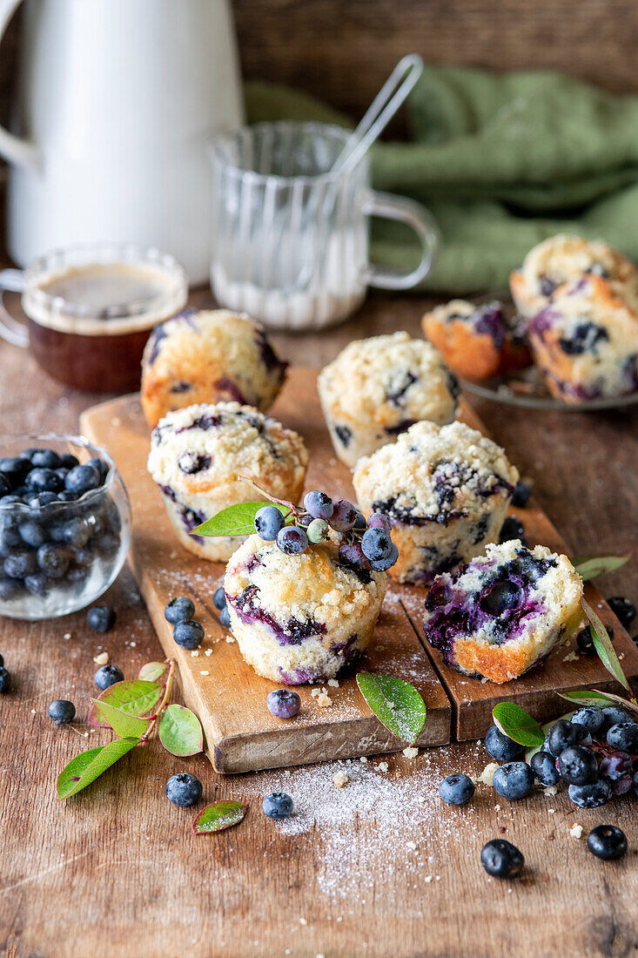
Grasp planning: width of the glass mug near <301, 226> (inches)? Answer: That'd be about 4.7 in.
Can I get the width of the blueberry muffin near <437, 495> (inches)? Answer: 2.8 in, roughly.
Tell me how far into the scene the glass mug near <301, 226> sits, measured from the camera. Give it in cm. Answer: 90.5 cm, roughly.
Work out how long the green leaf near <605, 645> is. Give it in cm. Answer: It comes to about 4.2 cm.
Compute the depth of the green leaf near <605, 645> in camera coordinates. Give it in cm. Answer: Looks like 62.6 cm.
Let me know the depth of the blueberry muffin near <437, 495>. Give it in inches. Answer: It's roughly 26.5 in from the lens.
